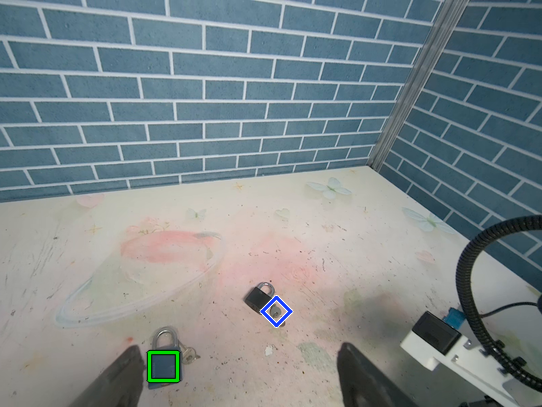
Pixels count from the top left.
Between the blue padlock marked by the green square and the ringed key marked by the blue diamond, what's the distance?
about 0.167 meters
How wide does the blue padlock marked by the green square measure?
about 0.039 meters
